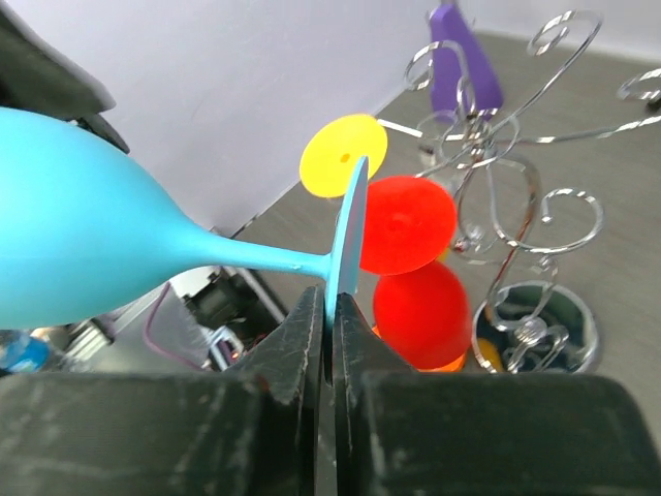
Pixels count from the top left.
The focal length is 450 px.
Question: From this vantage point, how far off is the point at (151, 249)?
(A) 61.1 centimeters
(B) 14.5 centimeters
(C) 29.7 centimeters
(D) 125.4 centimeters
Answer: B

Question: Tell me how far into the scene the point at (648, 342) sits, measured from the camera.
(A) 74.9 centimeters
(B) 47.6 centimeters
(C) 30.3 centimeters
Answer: B

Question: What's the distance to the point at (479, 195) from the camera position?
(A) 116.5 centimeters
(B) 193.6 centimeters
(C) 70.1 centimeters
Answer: C

